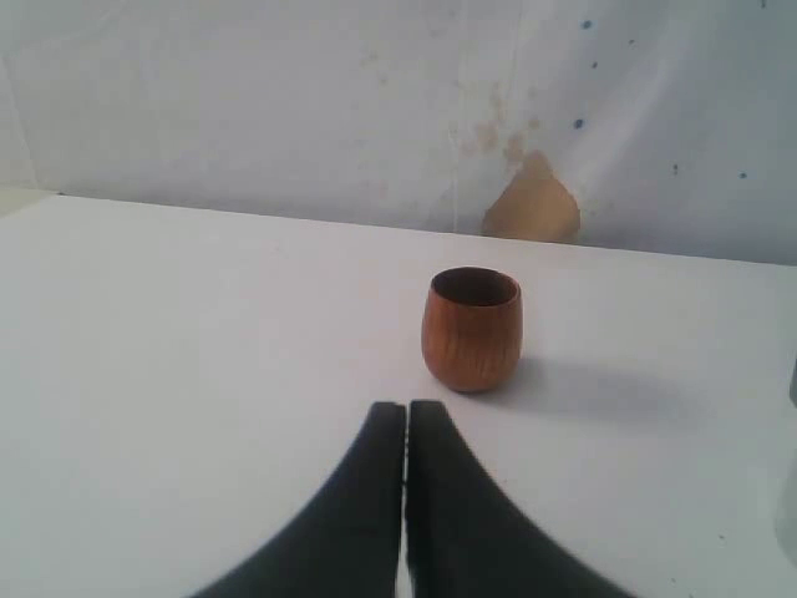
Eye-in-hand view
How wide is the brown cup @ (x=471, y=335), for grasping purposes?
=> about 7.2 cm
